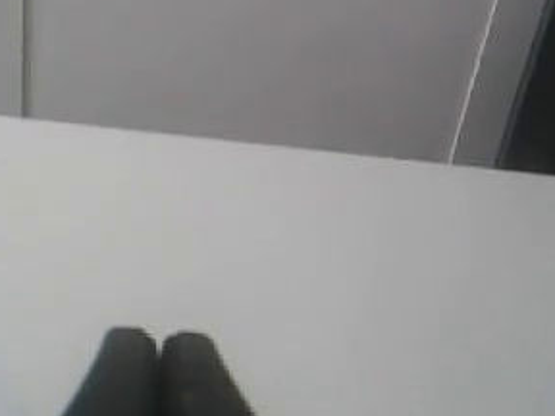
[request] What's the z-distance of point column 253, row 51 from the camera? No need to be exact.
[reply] approximately 1064mm
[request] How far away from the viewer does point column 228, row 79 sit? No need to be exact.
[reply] approximately 1086mm
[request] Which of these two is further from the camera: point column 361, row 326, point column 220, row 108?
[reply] point column 220, row 108
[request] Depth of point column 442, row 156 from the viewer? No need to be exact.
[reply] approximately 1140mm
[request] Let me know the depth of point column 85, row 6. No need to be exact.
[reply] approximately 1034mm
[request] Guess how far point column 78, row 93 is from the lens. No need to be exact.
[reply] approximately 1097mm
